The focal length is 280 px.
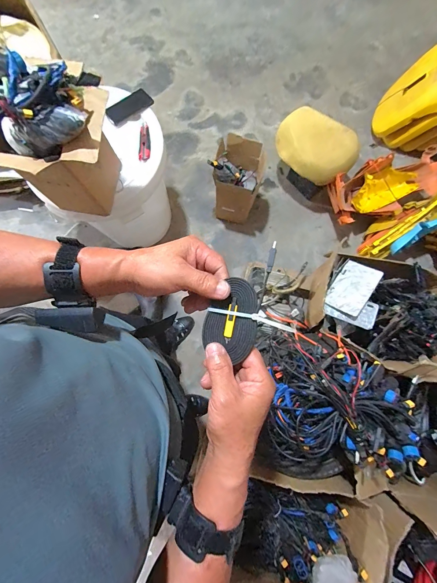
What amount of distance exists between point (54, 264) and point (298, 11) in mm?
2083

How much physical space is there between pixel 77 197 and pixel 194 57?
4.593 feet

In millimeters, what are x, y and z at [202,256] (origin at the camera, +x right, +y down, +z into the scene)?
(-18, -40, 318)

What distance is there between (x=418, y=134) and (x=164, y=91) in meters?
1.313

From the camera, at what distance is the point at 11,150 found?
2.081 feet

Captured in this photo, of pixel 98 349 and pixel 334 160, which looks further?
pixel 334 160

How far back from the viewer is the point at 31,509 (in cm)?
16.0

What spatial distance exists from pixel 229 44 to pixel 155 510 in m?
2.115

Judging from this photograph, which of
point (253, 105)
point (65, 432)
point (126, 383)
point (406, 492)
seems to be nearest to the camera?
point (65, 432)

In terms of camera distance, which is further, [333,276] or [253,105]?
[253,105]

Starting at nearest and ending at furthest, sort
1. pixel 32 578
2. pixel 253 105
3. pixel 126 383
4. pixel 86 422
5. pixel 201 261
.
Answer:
pixel 32 578 → pixel 86 422 → pixel 126 383 → pixel 201 261 → pixel 253 105

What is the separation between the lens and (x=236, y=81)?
5.141 ft

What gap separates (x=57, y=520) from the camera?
0.169 meters

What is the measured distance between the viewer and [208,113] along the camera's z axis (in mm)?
1532

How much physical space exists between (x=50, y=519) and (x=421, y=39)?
7.926ft

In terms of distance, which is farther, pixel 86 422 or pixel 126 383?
pixel 126 383

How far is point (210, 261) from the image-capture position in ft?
1.049

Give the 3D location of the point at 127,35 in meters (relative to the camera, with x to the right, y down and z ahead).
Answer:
(-0.538, -1.507, 1.635)

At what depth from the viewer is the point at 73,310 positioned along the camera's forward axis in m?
0.315

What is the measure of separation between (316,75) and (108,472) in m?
1.929

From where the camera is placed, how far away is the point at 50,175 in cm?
68.0

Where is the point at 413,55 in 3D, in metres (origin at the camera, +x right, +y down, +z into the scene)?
(1.093, -1.325, 1.558)

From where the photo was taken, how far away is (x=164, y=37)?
63.68 inches
